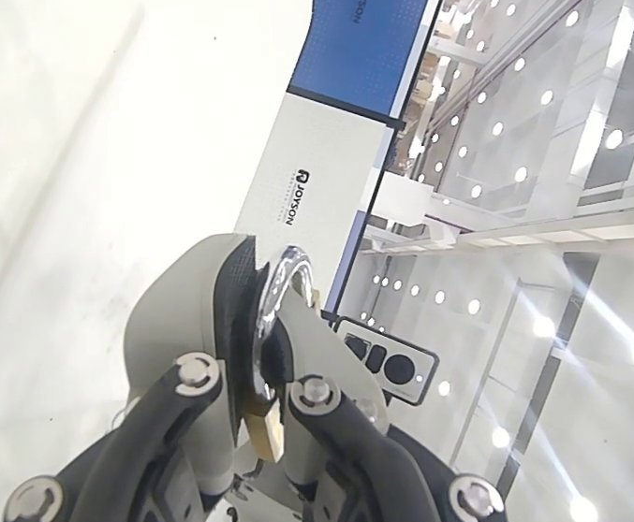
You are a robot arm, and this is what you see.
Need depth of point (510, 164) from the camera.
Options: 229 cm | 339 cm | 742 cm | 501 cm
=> 742 cm
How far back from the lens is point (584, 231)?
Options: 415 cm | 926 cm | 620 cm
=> 620 cm
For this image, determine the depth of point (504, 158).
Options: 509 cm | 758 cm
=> 758 cm
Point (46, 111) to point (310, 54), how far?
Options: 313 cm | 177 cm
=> 313 cm
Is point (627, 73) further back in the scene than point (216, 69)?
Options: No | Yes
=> Yes
